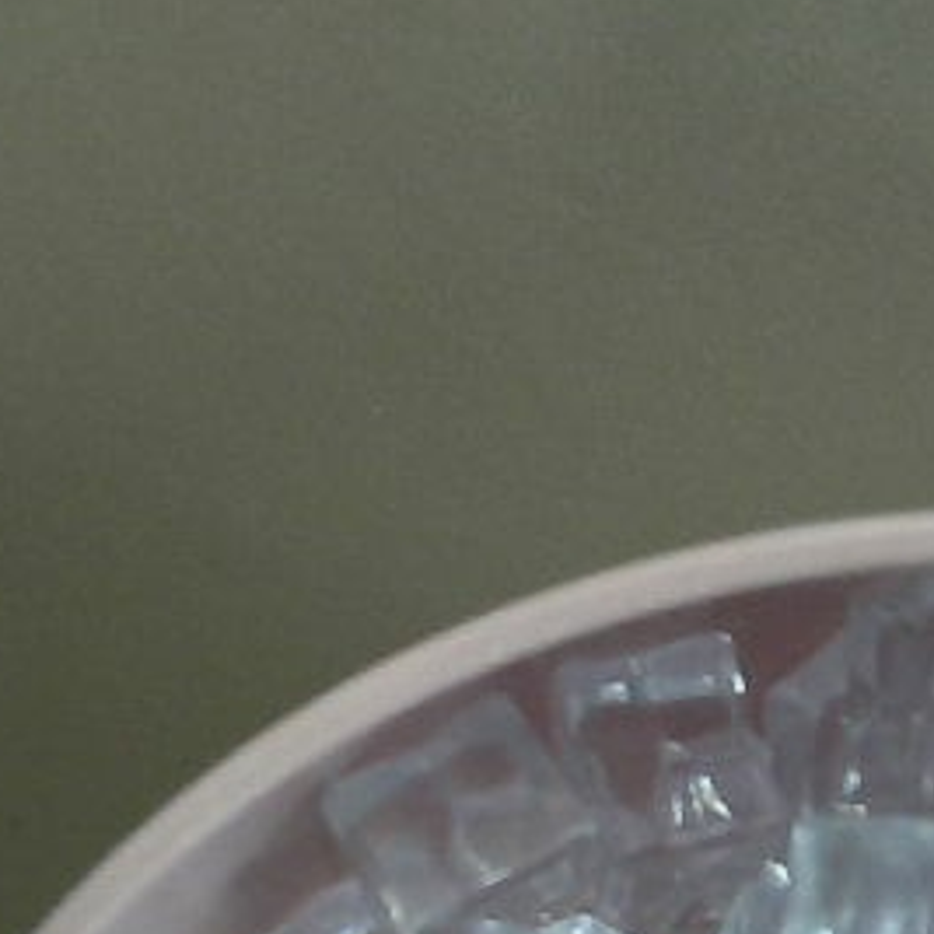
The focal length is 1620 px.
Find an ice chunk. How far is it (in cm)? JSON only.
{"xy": [463, 823], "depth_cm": 17.5}
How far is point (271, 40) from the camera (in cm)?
20.5
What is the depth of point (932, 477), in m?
0.210
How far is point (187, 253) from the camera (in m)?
0.212
